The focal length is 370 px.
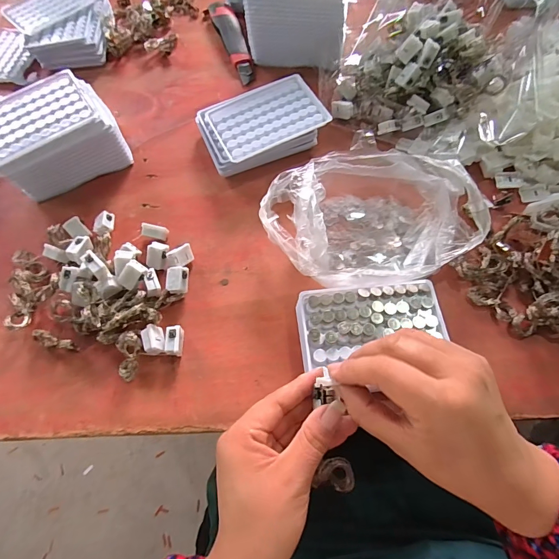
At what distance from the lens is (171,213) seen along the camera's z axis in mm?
438

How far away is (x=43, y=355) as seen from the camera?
367 millimetres

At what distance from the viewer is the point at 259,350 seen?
1.191 feet

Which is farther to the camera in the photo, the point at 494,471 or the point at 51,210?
the point at 51,210

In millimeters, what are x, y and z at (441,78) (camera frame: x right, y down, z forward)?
(191, -237, 436)

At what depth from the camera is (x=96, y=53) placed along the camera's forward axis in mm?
536

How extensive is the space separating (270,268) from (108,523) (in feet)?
2.319

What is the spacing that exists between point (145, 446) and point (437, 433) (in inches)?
30.71

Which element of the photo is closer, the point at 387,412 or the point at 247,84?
the point at 387,412

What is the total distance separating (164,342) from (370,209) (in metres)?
0.270

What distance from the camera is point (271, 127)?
438 mm

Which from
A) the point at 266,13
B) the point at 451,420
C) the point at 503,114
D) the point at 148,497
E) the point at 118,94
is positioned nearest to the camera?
the point at 451,420

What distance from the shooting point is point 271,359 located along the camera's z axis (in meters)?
0.359

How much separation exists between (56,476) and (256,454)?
779 mm

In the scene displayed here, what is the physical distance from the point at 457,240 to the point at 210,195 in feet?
0.921

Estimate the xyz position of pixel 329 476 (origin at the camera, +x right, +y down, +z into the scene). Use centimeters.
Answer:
(3.8, 14.9, 27.8)

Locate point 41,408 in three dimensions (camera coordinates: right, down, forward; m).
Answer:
(-0.225, 0.122, 0.348)

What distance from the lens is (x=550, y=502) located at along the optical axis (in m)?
0.214

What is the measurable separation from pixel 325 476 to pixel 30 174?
432 mm

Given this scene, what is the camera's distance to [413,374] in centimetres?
21.2

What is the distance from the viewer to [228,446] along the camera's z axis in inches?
9.78

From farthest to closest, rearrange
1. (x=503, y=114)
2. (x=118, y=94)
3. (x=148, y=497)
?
(x=148, y=497) > (x=118, y=94) > (x=503, y=114)

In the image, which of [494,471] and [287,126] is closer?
[494,471]
